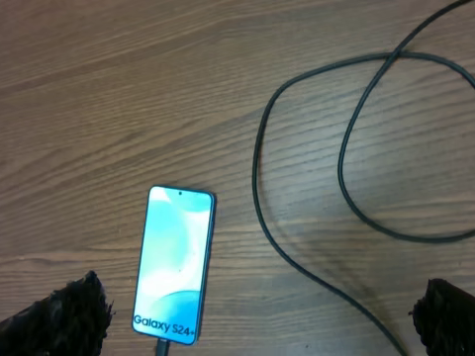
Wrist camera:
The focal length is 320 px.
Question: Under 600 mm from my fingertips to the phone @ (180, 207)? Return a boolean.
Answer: true

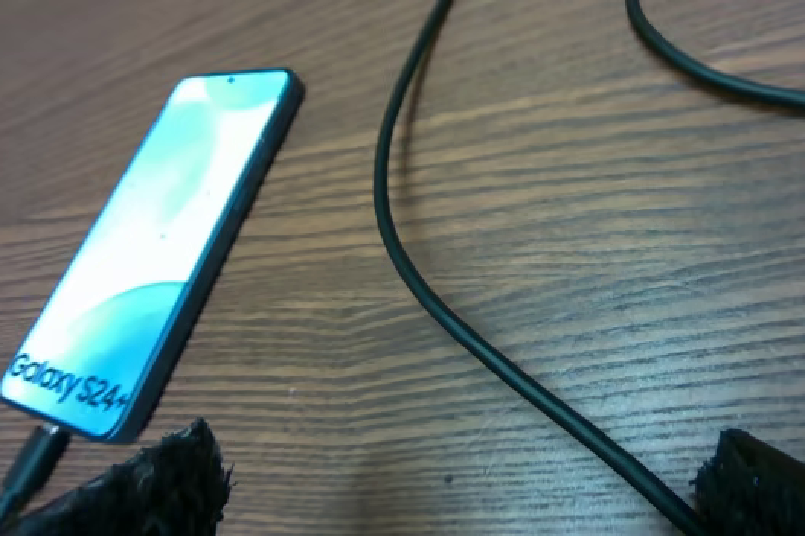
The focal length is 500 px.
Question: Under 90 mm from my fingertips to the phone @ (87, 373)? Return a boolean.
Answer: false

